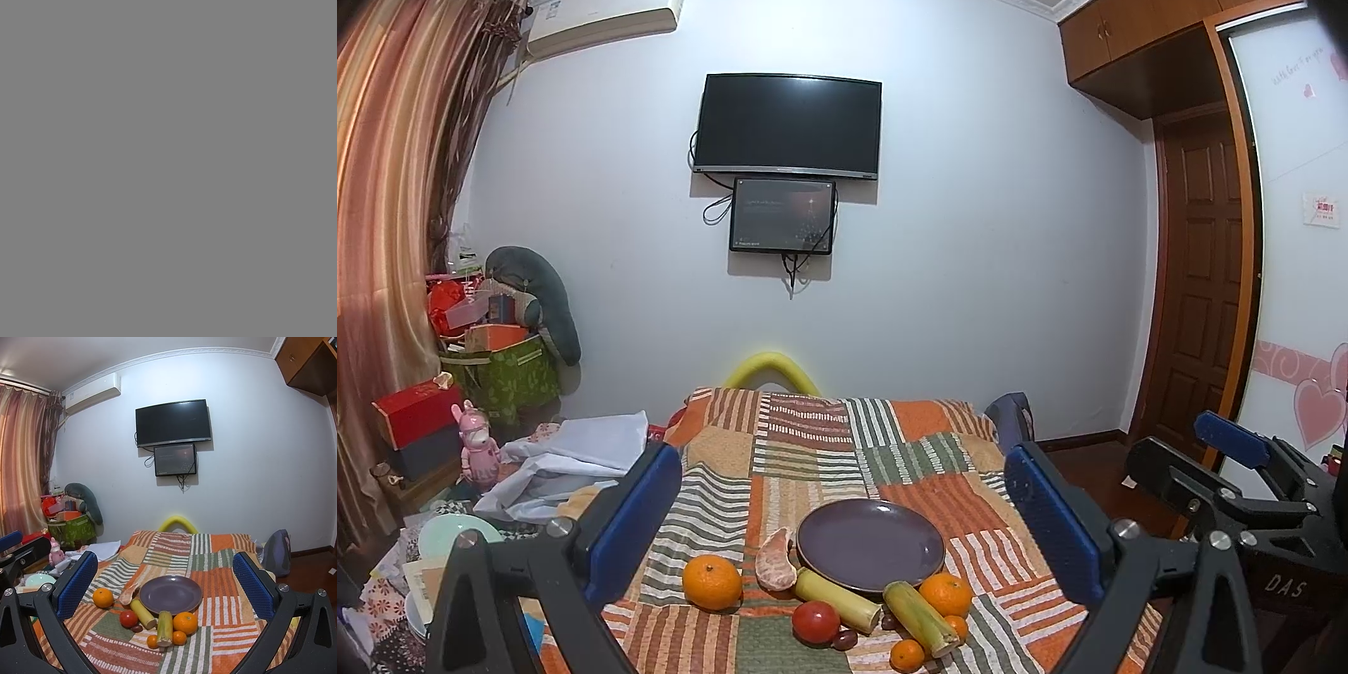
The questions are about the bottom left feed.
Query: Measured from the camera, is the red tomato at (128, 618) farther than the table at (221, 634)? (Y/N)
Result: Y
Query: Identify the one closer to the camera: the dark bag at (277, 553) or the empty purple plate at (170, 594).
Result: empty purple plate
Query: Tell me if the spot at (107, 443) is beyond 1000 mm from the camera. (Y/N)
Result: Y
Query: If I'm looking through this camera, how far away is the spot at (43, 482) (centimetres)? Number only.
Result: 162.9
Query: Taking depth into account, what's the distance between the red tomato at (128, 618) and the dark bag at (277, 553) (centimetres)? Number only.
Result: 143.3
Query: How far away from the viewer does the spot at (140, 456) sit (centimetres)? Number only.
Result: 158.5
